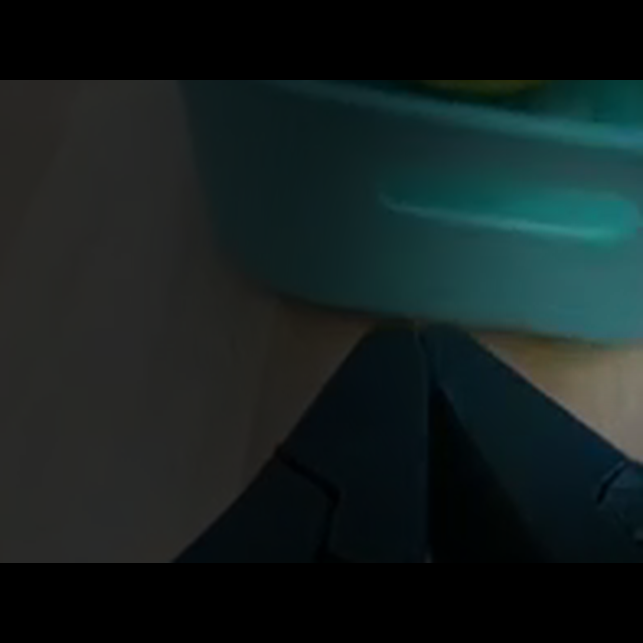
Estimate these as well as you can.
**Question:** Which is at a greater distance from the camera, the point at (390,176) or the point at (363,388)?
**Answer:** The point at (390,176)

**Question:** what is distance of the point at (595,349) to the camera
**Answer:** 0.179 m

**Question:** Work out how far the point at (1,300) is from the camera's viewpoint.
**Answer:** 0.173 m

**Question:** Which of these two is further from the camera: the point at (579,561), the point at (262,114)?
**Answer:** The point at (262,114)

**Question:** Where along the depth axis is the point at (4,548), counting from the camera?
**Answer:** 0.151 m

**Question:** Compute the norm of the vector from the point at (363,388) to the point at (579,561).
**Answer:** 0.031 m

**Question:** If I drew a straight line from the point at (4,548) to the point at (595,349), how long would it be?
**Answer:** 0.098 m

